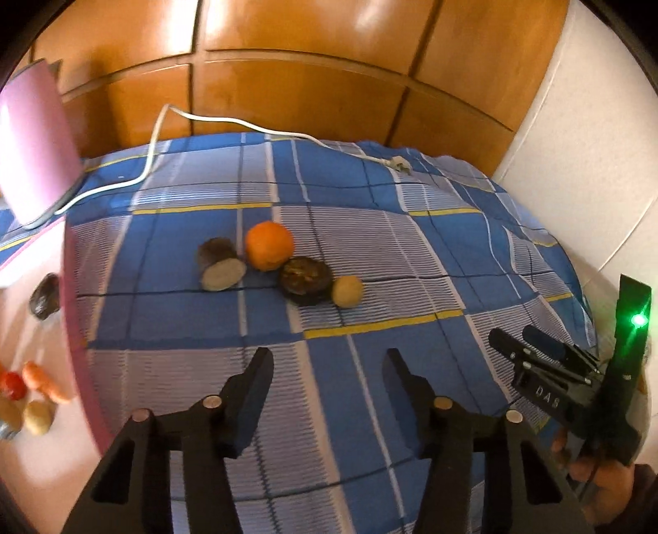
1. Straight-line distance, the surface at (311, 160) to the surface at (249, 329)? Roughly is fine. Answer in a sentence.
The 3D distance between the surface at (311, 160) and the surface at (249, 329) comes to 26 centimeters.
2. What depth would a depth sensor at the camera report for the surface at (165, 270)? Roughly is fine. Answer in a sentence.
The camera sees the surface at (165, 270) at a depth of 19 centimeters.
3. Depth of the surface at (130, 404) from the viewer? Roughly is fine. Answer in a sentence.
The surface at (130, 404) lies at roughly 12 centimeters from the camera.
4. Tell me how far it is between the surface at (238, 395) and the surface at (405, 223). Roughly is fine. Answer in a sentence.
In the real scene, the surface at (238, 395) and the surface at (405, 223) are separated by 28 centimeters, point to point.
